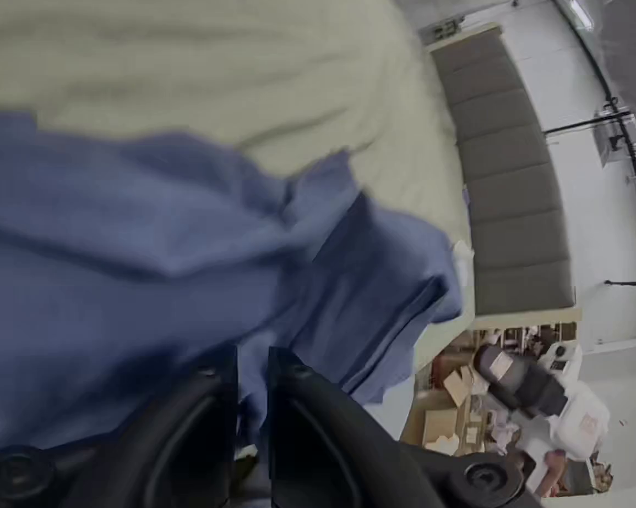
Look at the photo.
Need depth of point (x=378, y=67) from the camera. (Unit: centimeters)
Answer:
44.6 cm from the camera.
Need depth of point (x=496, y=42) from the camera. (Unit: centimeters)
Answer:
98.1 cm from the camera.
Need depth of point (x=385, y=137) from the camera. (Unit: centimeters)
Answer:
40.5 cm from the camera.
Need depth of point (x=78, y=184) from the camera. (Unit: centimeters)
Answer:
9.7 cm from the camera.
